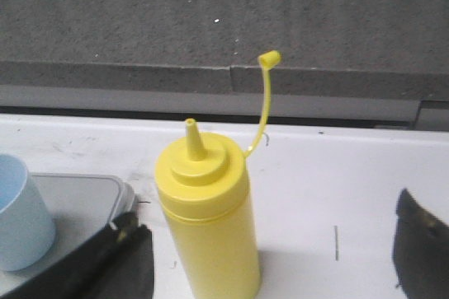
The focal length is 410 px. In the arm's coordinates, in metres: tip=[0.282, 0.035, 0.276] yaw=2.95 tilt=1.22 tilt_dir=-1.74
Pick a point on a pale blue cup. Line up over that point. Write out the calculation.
Pale blue cup: pixel (26, 222)
Going straight down, the gripper lands: below the picture
Offset right in the picture: about -0.202 m
Offset up in the picture: about 0.130 m
Picture right, in the arm's axes = (cos(yaw), sin(yaw)) = (cos(2.95), sin(2.95)) = (-0.982, 0.190)
Picture up, in the arm's axes = (-sin(yaw), cos(yaw)) = (-0.190, -0.982)
Move = offset right * picture right + offset up * picture up = -0.202 * (-0.982, 0.190) + 0.130 * (-0.190, -0.982) = (0.174, -0.166) m
Goal = tip + move = (0.282, 0.035) + (0.174, -0.166) = (0.456, -0.131) m
Distance to move = sqrt(0.174^2 + (-0.166)^2) = 0.240 m
Already lined up (within 0.02 m)? 0.240 >= 0.02, so no
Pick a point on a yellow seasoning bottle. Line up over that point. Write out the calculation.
Yellow seasoning bottle: pixel (202, 179)
Going straight down, the gripper lands: below the picture
Offset right in the picture: about -0.046 m
Offset up in the picture: about 0.100 m
Picture right, in the arm's axes = (cos(yaw), sin(yaw)) = (cos(2.95), sin(2.95)) = (-0.982, 0.190)
Picture up, in the arm's axes = (-sin(yaw), cos(yaw)) = (-0.190, -0.982)
Move = offset right * picture right + offset up * picture up = -0.046 * (-0.982, 0.190) + 0.100 * (-0.190, -0.982) = (0.026, -0.107) m
Goal = tip + move = (0.282, 0.035) + (0.026, -0.107) = (0.308, -0.072) m
Distance to move = sqrt(0.026^2 + (-0.107)^2) = 0.110 m
Already lined up (within 0.02 m)? 0.110 >= 0.02, so no
